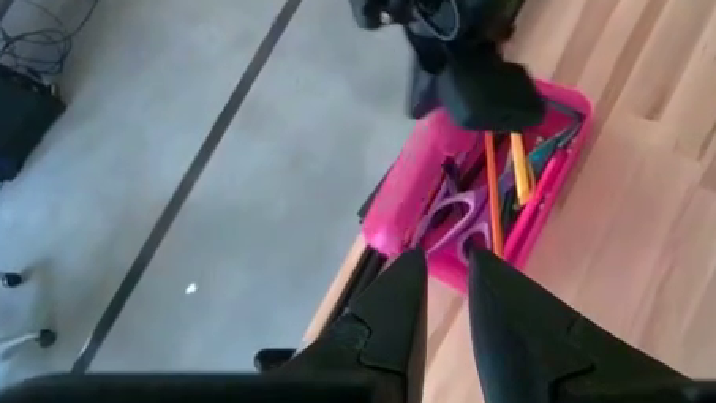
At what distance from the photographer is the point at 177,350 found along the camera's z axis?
5.704ft

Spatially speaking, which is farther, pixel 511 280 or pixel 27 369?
pixel 27 369

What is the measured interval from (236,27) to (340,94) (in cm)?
66.0

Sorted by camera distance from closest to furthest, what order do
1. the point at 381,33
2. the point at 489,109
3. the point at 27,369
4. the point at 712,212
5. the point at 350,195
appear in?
the point at 489,109, the point at 712,212, the point at 350,195, the point at 381,33, the point at 27,369

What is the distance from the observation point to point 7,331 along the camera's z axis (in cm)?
218.1

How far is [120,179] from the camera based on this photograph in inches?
84.27

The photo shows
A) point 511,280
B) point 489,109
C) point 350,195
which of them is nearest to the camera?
point 511,280

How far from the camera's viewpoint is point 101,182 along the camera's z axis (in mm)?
2188

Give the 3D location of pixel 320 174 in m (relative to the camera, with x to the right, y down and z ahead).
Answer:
(-0.118, -0.088, 1.673)

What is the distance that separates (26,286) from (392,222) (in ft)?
7.33

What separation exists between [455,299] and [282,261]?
1191 mm

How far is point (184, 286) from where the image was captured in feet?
5.92

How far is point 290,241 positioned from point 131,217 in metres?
0.76

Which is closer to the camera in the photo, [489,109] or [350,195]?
[489,109]

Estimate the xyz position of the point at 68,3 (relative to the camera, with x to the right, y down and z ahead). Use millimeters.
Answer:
(-1484, -1022, 2742)

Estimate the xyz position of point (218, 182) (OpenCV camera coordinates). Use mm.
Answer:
(-490, -69, 1877)

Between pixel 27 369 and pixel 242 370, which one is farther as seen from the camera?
pixel 27 369

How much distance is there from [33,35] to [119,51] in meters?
0.59

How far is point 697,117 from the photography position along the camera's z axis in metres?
0.44

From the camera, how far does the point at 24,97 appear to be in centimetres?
234.7

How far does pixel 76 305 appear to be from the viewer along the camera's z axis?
2036 mm

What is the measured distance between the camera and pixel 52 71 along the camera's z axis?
2.60 m

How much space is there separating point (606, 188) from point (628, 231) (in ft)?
0.15
